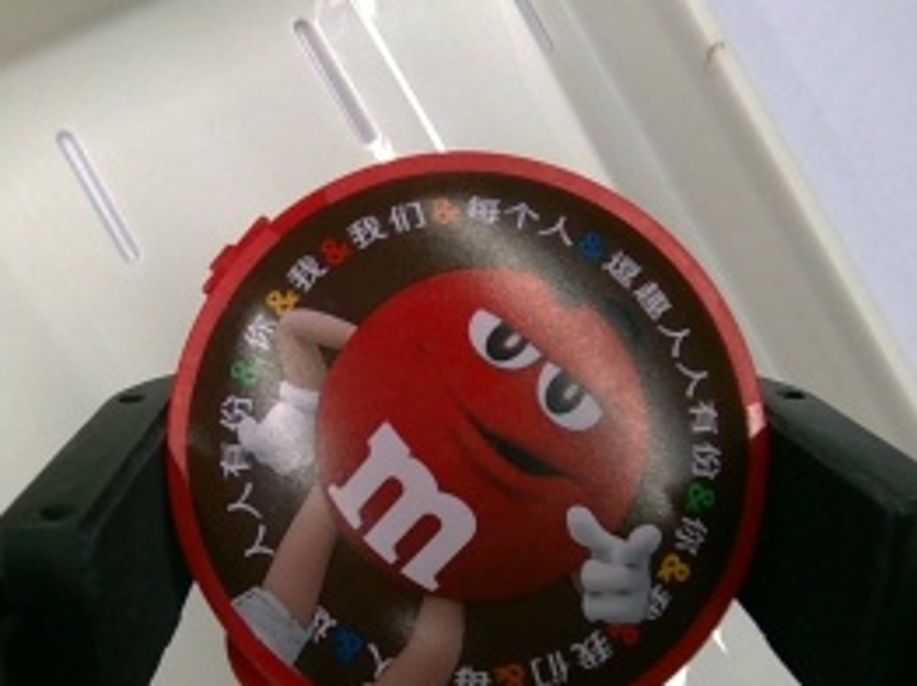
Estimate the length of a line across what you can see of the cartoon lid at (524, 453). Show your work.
Real size ≈ 6.3 cm
Endpoints: (173, 453), (764, 453)
Apparent size = 764 - 173 = 591 px
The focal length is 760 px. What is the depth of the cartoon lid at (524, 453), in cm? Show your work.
Distance = focal length * real size / apparent size = 760 * 6.3 / 591 = 8.1 cm
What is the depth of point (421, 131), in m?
0.193
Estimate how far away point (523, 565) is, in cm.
8.1
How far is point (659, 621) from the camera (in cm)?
8.1
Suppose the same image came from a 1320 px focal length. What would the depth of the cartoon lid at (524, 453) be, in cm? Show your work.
Distance = focal length * real size / apparent size = 1320 * 6.3 / 591 = 14.1 cm
